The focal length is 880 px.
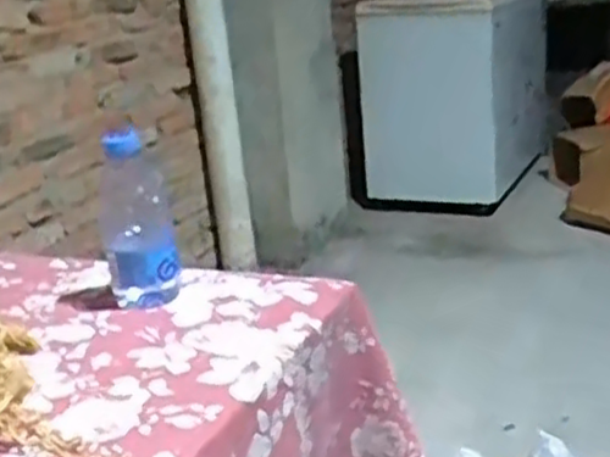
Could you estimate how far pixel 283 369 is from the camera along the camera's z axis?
0.718 m

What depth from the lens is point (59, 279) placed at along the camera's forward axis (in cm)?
93.8

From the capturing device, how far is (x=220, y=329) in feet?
2.567

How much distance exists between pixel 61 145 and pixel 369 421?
142.8cm

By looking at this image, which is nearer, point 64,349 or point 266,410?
point 266,410

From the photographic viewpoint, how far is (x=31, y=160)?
2.069 meters

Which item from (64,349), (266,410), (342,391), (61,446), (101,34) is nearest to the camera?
(61,446)

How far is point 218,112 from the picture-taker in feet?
9.556

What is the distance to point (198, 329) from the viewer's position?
0.787 metres

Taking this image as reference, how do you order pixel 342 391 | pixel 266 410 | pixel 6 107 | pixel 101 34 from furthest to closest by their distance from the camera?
pixel 101 34
pixel 6 107
pixel 342 391
pixel 266 410

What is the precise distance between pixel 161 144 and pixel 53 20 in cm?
54.8

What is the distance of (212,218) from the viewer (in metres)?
2.874

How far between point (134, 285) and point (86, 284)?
94 millimetres

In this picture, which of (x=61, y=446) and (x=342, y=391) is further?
(x=342, y=391)

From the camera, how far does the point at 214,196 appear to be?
2.887 m

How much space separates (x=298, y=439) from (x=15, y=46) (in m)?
1.674

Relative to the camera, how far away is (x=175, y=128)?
103.80 inches

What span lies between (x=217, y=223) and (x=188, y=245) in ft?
0.408

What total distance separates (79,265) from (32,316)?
12.9cm

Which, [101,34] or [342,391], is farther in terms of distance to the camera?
[101,34]

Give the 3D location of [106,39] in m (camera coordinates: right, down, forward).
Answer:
(-0.512, -0.489, 2.311)

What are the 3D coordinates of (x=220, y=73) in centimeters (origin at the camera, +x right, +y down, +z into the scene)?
(-27.4, -50.2, 288.2)

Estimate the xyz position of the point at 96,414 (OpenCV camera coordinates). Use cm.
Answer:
(-15.3, 13.8, 66.2)
